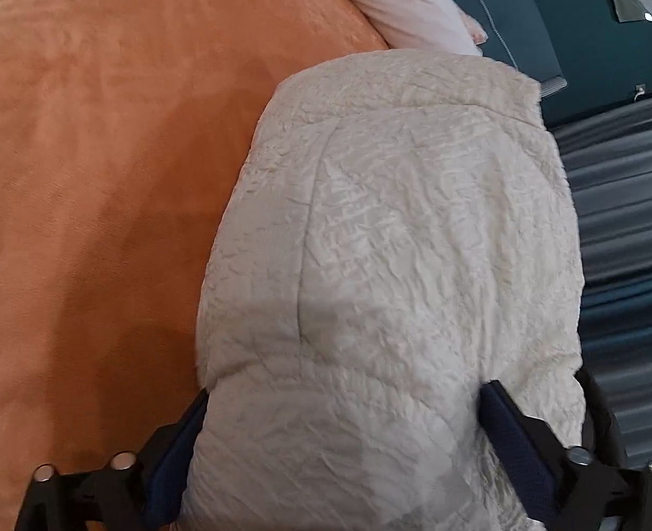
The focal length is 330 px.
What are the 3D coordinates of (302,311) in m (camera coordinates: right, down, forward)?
(-0.007, 0.013, 0.095)

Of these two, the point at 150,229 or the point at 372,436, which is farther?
the point at 150,229

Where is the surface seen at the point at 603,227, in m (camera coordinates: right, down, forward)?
(1.392, -0.243, 1.229)

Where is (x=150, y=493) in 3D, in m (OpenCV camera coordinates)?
(-0.046, 0.055, 0.059)

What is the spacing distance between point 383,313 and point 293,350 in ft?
0.091

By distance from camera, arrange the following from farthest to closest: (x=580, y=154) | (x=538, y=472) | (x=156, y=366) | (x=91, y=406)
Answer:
(x=580, y=154) > (x=156, y=366) > (x=91, y=406) > (x=538, y=472)

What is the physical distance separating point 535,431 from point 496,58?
1.773m

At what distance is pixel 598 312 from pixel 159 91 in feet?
5.424

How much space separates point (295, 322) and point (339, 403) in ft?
0.088

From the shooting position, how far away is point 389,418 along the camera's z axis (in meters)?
0.081

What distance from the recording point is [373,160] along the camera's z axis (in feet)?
0.388

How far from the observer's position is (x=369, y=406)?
0.082 metres

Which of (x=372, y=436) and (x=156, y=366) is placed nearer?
(x=372, y=436)

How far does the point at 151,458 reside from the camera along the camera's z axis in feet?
0.227

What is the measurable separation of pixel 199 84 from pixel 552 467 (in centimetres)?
24.6

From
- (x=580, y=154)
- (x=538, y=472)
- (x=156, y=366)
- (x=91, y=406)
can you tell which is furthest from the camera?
(x=580, y=154)

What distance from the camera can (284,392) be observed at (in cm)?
8.7

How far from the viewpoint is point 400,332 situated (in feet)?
0.300

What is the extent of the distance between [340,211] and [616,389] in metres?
1.534

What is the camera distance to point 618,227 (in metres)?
1.165

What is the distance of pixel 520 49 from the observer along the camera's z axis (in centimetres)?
119.5

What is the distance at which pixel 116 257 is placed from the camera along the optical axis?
0.118 metres

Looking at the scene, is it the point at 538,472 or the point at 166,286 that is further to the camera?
the point at 166,286
